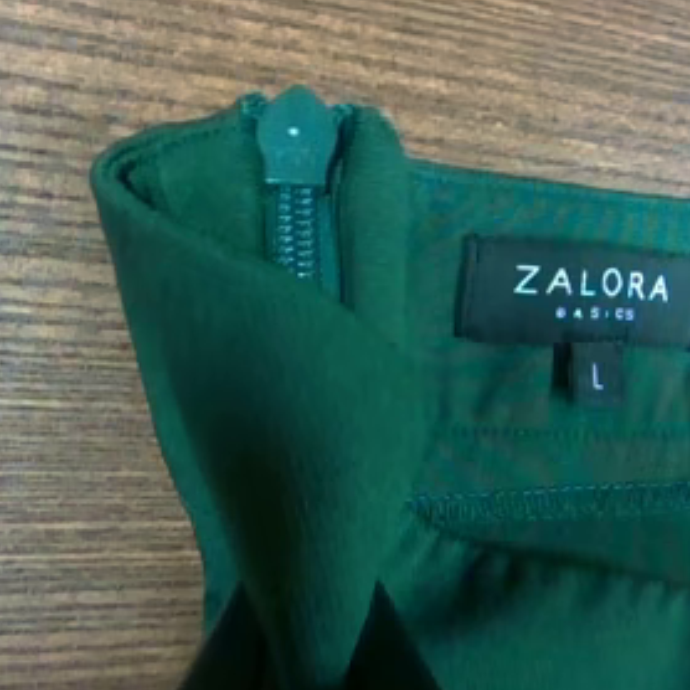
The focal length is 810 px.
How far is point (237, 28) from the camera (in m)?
0.112
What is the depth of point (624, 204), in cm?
12.6
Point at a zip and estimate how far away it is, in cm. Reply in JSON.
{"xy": [296, 125], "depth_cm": 11.0}
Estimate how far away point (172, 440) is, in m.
0.105
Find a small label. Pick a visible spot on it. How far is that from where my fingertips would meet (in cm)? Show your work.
Where the fingertips would meet: pixel (308, 599), depth ≈ 9.5 cm
Small label: pixel (549, 291), depth ≈ 12.0 cm
Ahead = object depth - fingertip depth = 12.0 - 9.5 = 2.5 cm
Right of the fingertips ≈ 3.6 cm
Down from the fingertips ≈ -3.7 cm
Distance = √(ahead² + right² + down²) = √(2.5² + 3.6² + (-3.7)²) = 5.7 cm
